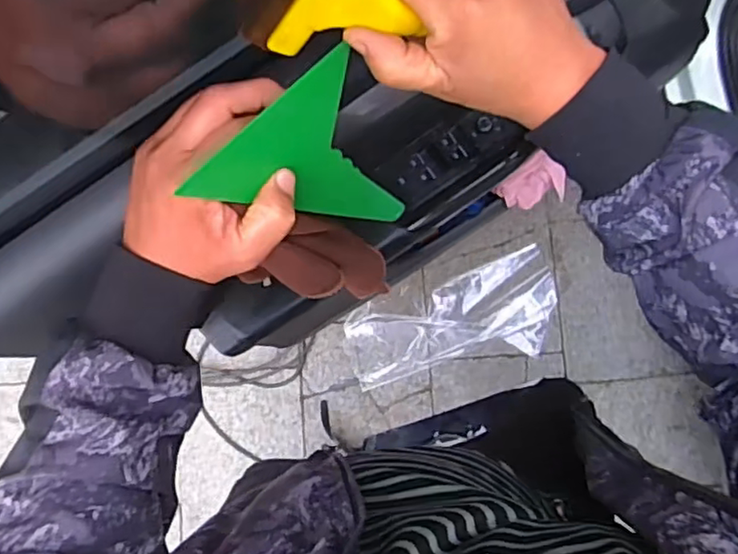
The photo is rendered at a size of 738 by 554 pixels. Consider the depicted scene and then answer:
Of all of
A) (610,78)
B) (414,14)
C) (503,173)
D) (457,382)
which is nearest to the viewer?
(414,14)

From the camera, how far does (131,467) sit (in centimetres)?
38.8

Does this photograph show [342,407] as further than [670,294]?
Yes

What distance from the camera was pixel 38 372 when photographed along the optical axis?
0.395 meters

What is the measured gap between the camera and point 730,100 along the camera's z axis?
112.8cm

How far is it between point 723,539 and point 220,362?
1371mm

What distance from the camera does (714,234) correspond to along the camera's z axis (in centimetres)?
35.7

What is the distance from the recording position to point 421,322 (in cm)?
149.6

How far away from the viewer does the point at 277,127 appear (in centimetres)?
37.1

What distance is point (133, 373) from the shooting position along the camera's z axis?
1.274 feet

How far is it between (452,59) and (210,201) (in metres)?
0.161

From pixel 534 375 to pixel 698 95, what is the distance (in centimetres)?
67.1

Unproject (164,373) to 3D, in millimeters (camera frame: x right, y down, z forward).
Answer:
(-130, 61, 400)

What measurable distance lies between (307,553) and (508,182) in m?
0.683

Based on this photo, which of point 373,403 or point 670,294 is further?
point 373,403

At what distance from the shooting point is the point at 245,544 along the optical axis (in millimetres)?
349

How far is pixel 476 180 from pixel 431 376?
81.1 cm

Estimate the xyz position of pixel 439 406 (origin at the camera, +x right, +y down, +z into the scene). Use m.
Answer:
(0.163, 0.301, 1.463)

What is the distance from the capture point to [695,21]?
2.886ft

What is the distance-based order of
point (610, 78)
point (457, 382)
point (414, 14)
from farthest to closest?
point (457, 382)
point (610, 78)
point (414, 14)

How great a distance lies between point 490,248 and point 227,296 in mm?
918

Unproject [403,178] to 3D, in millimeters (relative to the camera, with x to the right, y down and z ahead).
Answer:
(41, -116, 739)
